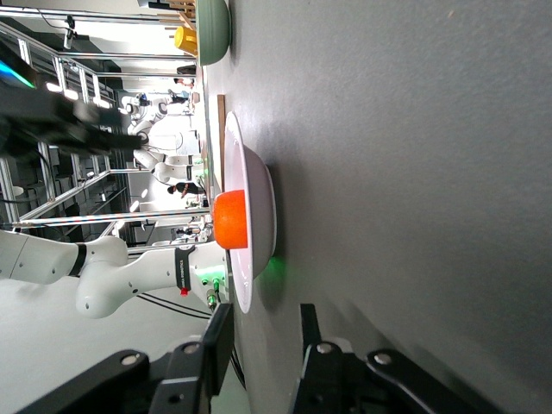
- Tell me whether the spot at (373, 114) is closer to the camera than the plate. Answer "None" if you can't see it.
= yes
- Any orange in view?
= yes
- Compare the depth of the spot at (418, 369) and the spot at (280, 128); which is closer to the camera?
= spot at (418, 369)
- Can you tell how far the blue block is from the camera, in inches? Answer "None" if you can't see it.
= None
